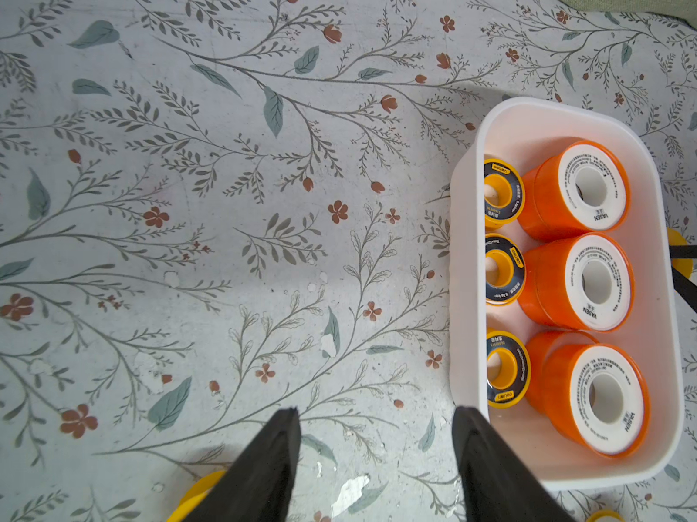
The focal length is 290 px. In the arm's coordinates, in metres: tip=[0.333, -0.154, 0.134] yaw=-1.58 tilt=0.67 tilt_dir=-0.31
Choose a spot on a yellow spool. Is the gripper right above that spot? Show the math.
Yellow spool: pixel (504, 185)
Spot straight below the gripper: (344, 360)
Offset right in the image ≈ 0.132 m
Offset up in the image ≈ 0.132 m
Image right, in the arm's axes = (cos(yaw), sin(yaw)) = (cos(-1.58), sin(-1.58)) = (-0.009, -1.000)
Image up, in the arm's axes = (-sin(yaw), cos(yaw)) = (1.000, -0.009)
Move = offset right × image right + offset up × image up = 0.132 × (-0.009, -1.000) + 0.132 × (1.000, -0.009) = (0.131, -0.133) m
New position = tip + move = (0.333, -0.154) + (0.131, -0.133) = (0.464, -0.287) m
Distance to move = √(0.131² + (-0.133)²) = 0.187 m
Lined up (within 0.02 m)? 0.187 ≥ 0.02, so no
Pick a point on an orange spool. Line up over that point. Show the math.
Orange spool: pixel (576, 187)
Spot straight below the gripper: (344, 360)
Offset right in the image ≈ 0.189 m
Offset up in the image ≈ 0.129 m
Image right, in the arm's axes = (cos(yaw), sin(yaw)) = (cos(-1.58), sin(-1.58)) = (-0.009, -1.000)
Image up, in the arm's axes = (-sin(yaw), cos(yaw)) = (1.000, -0.009)
Move = offset right × image right + offset up × image up = 0.189 × (-0.009, -1.000) + 0.129 × (1.000, -0.009) = (0.127, -0.190) m
New position = tip + move = (0.333, -0.154) + (0.127, -0.190) = (0.460, -0.344) m
Distance to move = √(0.127² + (-0.190)²) = 0.229 m
Already lined up (within 0.02 m)? 0.229 ≥ 0.02, so no
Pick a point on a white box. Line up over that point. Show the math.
White box: pixel (527, 129)
Spot straight below the gripper: (344, 360)
Offset right in the image ≈ 0.140 m
Offset up in the image ≈ 0.169 m
Image right, in the arm's axes = (cos(yaw), sin(yaw)) = (cos(-1.58), sin(-1.58)) = (-0.009, -1.000)
Image up, in the arm's axes = (-sin(yaw), cos(yaw)) = (1.000, -0.009)
Move = offset right × image right + offset up × image up = 0.140 × (-0.009, -1.000) + 0.169 × (1.000, -0.009) = (0.168, -0.142) m
New position = tip + move = (0.333, -0.154) + (0.168, -0.142) = (0.501, -0.296) m
Distance to move = √(0.168² + (-0.142)²) = 0.220 m
Already lined up (within 0.02 m)? 0.220 ≥ 0.02, so no
